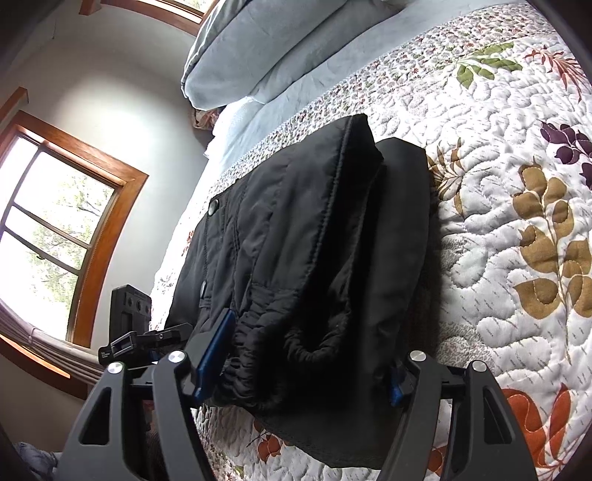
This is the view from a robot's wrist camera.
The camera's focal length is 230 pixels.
### Looking at this photo, would you say the point at (417, 379) is nearer to the camera than the point at (147, 265)? Return JSON.
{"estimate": true}

### The point at (287, 423) — depth, in inches? A rough figure will do. Return JSON.
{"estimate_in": 4}

### is the point at (259, 160) nearer to camera compared to the point at (150, 179)
Return JSON.
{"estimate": true}

### Quick one: depth of the point at (470, 158), in inches? A rough figure will do. Return JSON.
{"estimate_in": 5}

### Find the depth of the point at (221, 427). Report lengths in inches. A rough figure will do. Return JSON.
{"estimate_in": 8}

### Kindly provide the distance between the point at (147, 265) and the point at (150, 179). Report lengths in inches. A rough figure will do. Return JSON.
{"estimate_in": 25}

